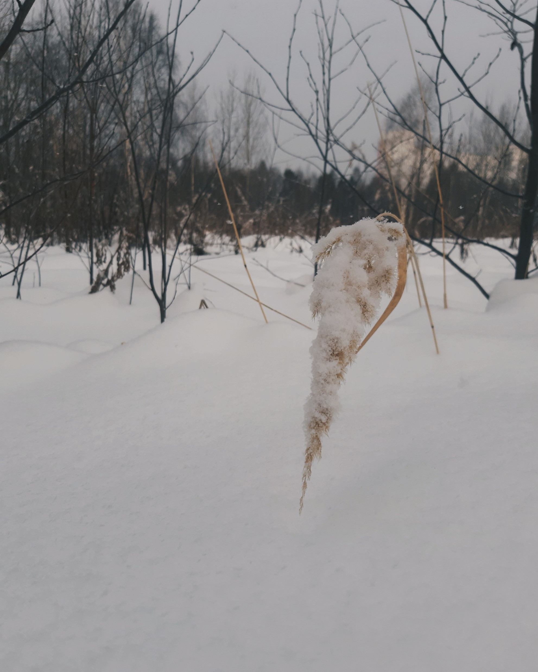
**I need the length of the thin reed stem @ column 236, row 230.**
50 cm.

